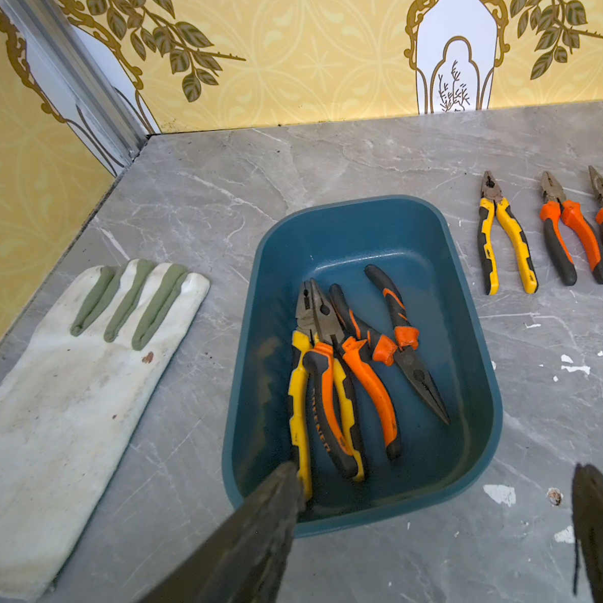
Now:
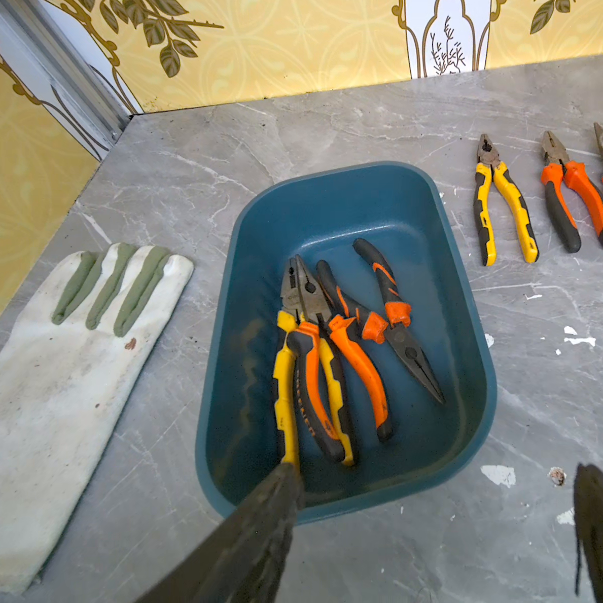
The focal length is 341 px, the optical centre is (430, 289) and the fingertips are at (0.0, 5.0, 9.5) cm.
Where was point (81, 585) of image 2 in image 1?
[94, 594]
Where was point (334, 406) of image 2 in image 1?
[346, 424]
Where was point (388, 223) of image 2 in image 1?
[397, 251]
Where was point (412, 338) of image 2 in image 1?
[420, 361]
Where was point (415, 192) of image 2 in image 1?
[424, 224]
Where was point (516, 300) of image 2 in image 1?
[516, 328]
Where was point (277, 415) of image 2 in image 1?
[292, 431]
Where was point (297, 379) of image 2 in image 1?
[313, 396]
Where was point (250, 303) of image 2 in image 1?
[266, 322]
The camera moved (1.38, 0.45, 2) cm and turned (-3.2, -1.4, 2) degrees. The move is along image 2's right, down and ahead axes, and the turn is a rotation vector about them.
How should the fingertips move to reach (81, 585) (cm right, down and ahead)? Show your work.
Same point in image 1: (94, 594)
Lens distortion: small
Without the rotation = (94, 594) rotated by (3.2, 1.4, -2) degrees = (135, 566)
Shift in x = 135 − 81 = 54 px
Pixels from centre = 135 − 430 = -295 px
Depth = (focal length × move right − pixels from centre × move ahead) / shift = (341 × 1.38 − (-295) × 2) / 54 = (470.58 − (-590)) / 54 = 1060.58 / 54 = 19.6 cm
Right of the camera ≈ -20.2 cm
Down from the camera ≈ 16.0 cm
Offset = (right, down, depth) − fingertips = (-20.2, 16.0, 19.6) − (0.0, 5.0, 9.5) = (-20.2, 11.0, 10.1) cm
Between the fingers? no
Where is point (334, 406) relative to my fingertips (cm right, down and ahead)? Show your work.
Same point in image 1: (346, 424)
Lens distortion: small
Without the rotation = (346, 424) rotated by (3.2, 1.4, -2) degrees = (361, 404)
Shift in x = 361 − 334 = 27 px
Pixels from centre = 361 − 430 = -69 px
Depth = (focal length × move right − pixels from centre × move ahead) / shift = (341 × 1.38 − (-69) × 2) / 27 = (470.58 − (-138)) / 27 = 608.58 / 27 = 22.5 cm
Right of the camera ≈ -6.4 cm
Down from the camera ≈ 7.3 cm
Offset = (right, down, depth) − fingertips = (-6.4, 7.3, 22.5) − (0.0, 5.0, 9.5) = (-6.4, 2.3, 13.0) cm
Between the fingers? no
